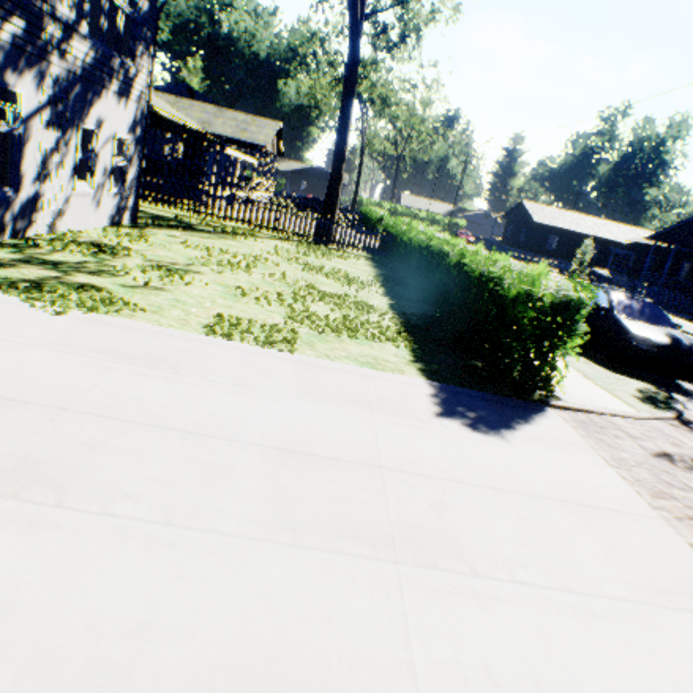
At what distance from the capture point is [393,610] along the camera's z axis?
3049 mm

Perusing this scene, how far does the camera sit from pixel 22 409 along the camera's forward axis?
170 inches

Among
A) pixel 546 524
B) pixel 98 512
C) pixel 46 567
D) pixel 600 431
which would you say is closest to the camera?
pixel 46 567

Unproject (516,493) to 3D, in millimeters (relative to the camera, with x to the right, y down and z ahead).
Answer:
(1619, 1389, 4749)

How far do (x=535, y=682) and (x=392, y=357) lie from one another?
5734 millimetres

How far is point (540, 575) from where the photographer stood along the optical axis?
12.0 feet

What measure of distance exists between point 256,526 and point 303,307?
710 centimetres

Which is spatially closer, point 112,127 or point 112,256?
point 112,256

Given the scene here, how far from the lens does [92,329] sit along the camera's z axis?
6461 millimetres

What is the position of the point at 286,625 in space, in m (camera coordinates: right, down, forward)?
(-0.32, 1.52, 2.78)

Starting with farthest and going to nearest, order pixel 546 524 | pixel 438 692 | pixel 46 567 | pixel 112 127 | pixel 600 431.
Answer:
1. pixel 112 127
2. pixel 600 431
3. pixel 546 524
4. pixel 46 567
5. pixel 438 692

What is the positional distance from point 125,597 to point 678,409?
9.12 m

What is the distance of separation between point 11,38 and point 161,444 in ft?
29.9

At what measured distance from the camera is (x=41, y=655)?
7.72ft

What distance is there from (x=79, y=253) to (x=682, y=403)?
12.3 meters

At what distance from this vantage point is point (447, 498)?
4401 millimetres

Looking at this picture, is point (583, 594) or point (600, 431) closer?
point (583, 594)

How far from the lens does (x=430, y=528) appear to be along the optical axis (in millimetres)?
3926

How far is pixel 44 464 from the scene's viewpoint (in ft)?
12.1

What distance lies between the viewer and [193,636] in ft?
8.54

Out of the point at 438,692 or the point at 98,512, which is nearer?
the point at 438,692

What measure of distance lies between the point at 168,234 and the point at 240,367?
11.0 meters

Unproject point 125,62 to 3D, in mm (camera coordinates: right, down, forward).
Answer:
(-5894, -7606, 13613)
